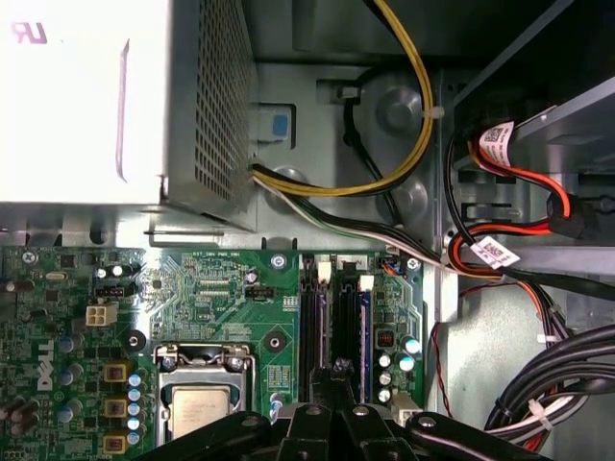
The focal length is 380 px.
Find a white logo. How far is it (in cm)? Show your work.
Location: (45, 369)
Edges: (45, 344), (45, 390)
Size in the image = 390 - 344 = 46 px
Physical size ≈ 2.4 cm
Distance = focal length · physical size / size in the image = 380 · 2.4 / 46 = 19.8 cm
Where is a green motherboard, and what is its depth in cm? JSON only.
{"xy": [103, 326], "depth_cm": 19.1}
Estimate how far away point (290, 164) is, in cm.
21.9
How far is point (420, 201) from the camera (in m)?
0.219
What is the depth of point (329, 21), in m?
0.173
